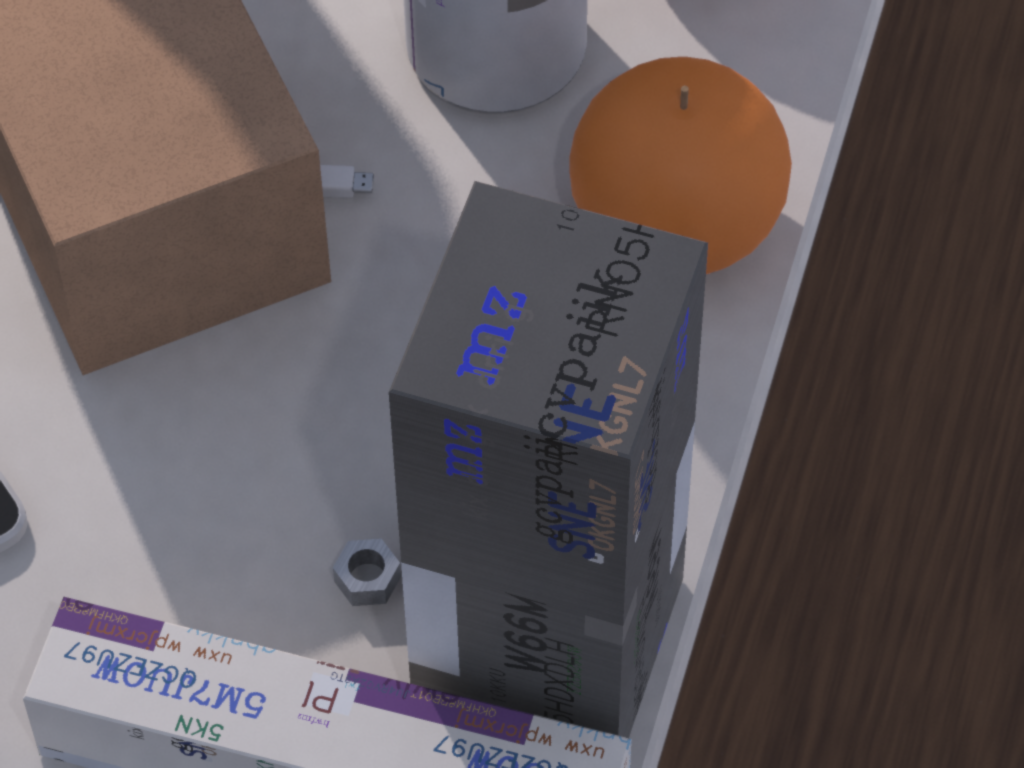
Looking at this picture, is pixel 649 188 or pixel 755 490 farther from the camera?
pixel 755 490

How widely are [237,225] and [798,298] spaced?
1.073m

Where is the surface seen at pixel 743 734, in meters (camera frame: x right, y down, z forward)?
(0.137, 0.208, 2.006)

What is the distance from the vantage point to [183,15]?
1145 millimetres

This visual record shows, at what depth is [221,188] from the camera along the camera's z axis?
1.110m

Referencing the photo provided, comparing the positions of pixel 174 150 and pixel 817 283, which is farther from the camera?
pixel 817 283

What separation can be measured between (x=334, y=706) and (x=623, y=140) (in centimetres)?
22.1

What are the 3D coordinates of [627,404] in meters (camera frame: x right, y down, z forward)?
(0.032, 0.006, 0.922)

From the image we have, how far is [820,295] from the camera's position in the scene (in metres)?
2.169

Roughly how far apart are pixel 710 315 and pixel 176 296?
185 mm

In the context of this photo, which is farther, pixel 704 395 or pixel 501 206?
pixel 704 395

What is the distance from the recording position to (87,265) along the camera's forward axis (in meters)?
1.113

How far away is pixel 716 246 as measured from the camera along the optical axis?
3.750ft

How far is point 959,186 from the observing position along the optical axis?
2.213 m

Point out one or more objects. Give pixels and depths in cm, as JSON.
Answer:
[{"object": "box", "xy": [547, 457], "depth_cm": 92.8}, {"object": "plug", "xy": [345, 181], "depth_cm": 119.9}]

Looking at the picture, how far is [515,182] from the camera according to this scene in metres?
1.206

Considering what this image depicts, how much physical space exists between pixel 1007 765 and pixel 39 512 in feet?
3.236

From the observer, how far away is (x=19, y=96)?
1127 millimetres
